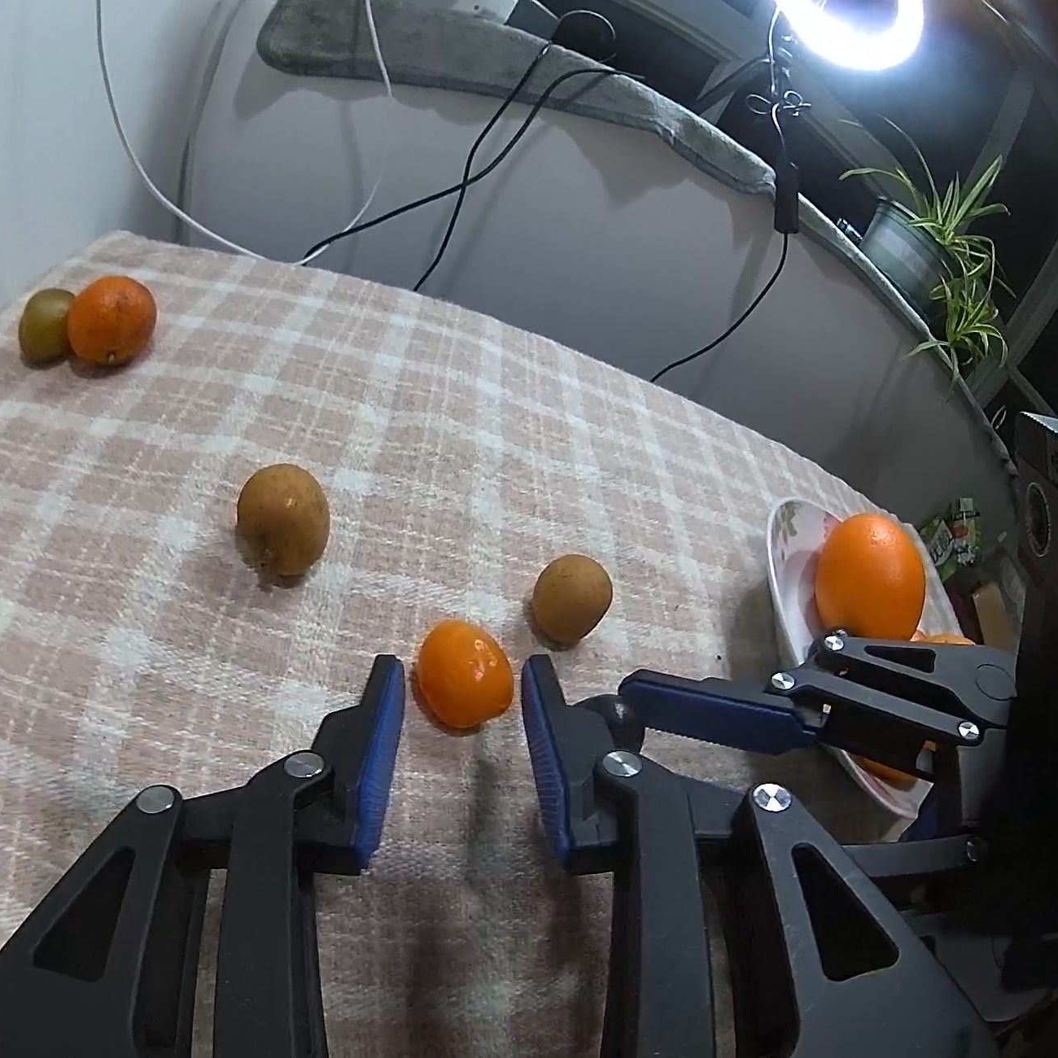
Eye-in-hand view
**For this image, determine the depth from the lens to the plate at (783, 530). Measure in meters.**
0.204 meters.

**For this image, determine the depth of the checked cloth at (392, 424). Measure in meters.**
0.190 meters.

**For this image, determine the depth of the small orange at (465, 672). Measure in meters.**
0.121 meters.

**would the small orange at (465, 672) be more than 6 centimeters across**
No.

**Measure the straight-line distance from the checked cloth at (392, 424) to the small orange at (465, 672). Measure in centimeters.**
10.8 centimeters.

